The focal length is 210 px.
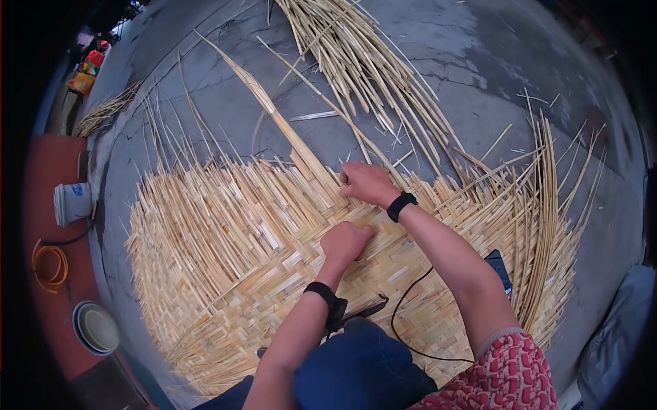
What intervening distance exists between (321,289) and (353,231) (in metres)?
0.145

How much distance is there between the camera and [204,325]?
1.898ft

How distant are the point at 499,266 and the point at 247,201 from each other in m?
0.710

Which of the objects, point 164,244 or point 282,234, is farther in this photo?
point 164,244

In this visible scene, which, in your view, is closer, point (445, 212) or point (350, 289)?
point (445, 212)

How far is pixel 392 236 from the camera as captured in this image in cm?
48.5

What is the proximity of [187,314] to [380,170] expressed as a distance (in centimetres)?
86.9

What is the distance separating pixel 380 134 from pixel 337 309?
1.332 feet

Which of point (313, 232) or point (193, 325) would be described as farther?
point (193, 325)

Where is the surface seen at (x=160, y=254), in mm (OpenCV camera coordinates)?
(-724, 153, 590)

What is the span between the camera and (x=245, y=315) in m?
0.544

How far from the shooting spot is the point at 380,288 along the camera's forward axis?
1.636ft

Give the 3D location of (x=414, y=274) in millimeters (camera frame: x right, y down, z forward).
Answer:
(177, 144, 486)

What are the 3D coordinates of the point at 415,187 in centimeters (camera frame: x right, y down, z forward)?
(16.9, -6.6, 46.1)

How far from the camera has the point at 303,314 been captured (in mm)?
300

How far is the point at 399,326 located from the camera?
50.3 cm

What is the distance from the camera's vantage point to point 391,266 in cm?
49.3

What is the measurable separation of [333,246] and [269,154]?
29.6 cm

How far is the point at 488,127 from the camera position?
449mm

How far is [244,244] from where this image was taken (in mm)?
520

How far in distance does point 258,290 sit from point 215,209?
0.863ft
